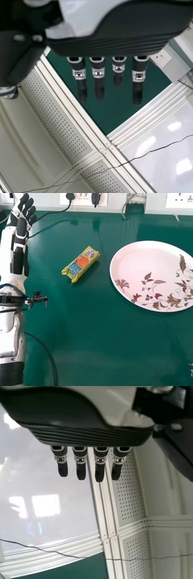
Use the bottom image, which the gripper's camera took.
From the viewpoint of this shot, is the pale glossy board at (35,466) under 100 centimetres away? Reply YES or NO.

YES

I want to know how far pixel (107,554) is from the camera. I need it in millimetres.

669 millimetres

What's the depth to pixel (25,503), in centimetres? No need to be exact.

52 centimetres

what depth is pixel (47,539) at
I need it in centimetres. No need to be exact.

54 centimetres

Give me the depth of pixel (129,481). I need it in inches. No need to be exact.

33 inches

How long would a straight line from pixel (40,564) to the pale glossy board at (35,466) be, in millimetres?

365 millimetres

